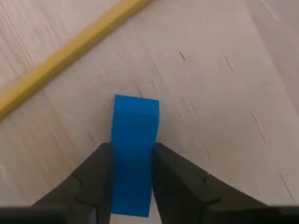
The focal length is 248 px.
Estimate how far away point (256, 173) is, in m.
0.091
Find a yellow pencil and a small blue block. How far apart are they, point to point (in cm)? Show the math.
Yellow pencil: at (29, 86), depth ≈ 8.6 cm
Small blue block: at (134, 152), depth ≈ 9.3 cm
Gap in the image plane ≈ 4.4 cm
Depth gap = 9.3 − 8.6 = 0.7 cm
Total distance = √(gap in the image plane² + depth gap²) = √(4.4² + 0.7²) = 4.5 cm
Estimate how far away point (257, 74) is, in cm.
8.7
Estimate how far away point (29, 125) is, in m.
0.087
